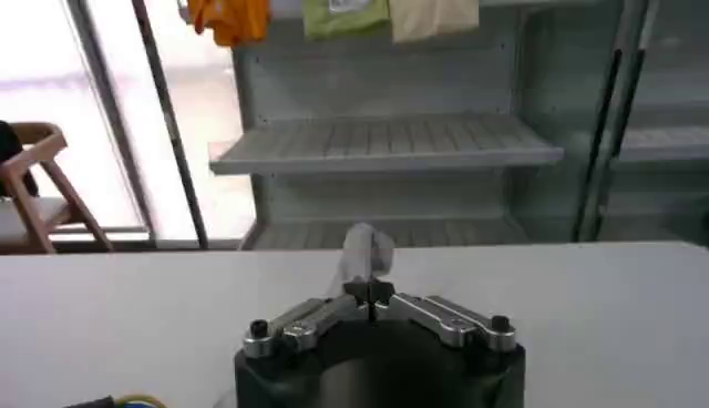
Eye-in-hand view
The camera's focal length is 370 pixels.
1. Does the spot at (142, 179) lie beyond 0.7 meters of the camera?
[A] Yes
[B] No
A
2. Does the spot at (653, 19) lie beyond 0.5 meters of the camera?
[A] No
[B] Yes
B
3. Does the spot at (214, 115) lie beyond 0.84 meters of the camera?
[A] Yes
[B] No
A
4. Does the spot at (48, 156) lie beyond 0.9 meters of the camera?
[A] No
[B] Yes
B
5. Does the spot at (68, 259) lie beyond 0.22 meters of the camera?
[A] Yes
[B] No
A
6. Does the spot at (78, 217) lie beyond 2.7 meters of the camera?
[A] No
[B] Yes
A
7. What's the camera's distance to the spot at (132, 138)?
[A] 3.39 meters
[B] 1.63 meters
B
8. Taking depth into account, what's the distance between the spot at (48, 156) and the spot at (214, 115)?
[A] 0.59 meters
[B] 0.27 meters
A
